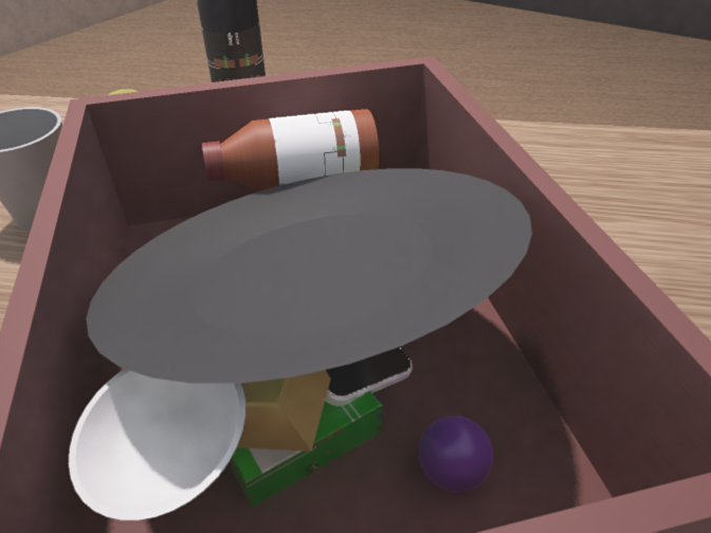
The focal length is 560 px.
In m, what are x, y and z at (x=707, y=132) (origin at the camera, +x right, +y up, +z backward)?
(0.383, 0.146, -0.625)

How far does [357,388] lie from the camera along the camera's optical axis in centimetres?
32.6

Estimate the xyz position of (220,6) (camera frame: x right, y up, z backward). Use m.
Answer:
(-0.131, 0.252, -0.541)

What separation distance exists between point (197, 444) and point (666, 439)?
8.47 inches

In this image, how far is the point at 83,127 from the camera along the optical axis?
0.41m

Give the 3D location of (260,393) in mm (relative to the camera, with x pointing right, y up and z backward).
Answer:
(-45, -61, -268)

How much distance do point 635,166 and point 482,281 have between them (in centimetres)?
40.8

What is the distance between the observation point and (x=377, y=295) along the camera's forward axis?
281 mm

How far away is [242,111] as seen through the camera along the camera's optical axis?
462 mm

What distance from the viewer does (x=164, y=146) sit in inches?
18.27

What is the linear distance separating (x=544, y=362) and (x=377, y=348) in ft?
0.60

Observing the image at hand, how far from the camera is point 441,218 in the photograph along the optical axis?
340 mm

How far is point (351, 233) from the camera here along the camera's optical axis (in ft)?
1.17

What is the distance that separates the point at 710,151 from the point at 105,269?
0.59 metres

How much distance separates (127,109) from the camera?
0.44 metres

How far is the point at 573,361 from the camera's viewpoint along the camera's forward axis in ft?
1.07

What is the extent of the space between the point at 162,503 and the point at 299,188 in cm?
24.9
